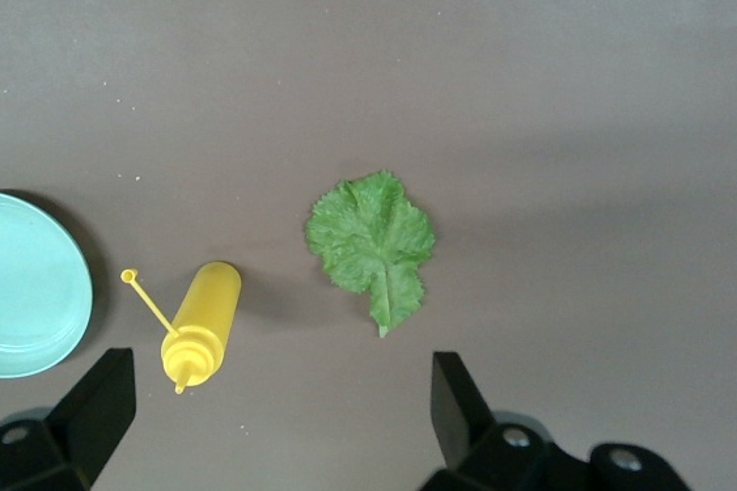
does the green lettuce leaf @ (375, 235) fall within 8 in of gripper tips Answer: Nope
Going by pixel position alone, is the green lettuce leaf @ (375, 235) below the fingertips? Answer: Nope
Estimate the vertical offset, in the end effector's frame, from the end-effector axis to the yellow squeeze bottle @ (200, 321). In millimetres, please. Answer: 78 mm down
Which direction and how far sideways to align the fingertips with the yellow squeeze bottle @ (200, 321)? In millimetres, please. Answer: 81 mm to the left
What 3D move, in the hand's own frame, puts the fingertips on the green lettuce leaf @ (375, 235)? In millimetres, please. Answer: 67 mm to the right / 34 mm down / 332 mm forward
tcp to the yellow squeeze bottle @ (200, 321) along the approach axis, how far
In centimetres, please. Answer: Approx. 22.5 cm
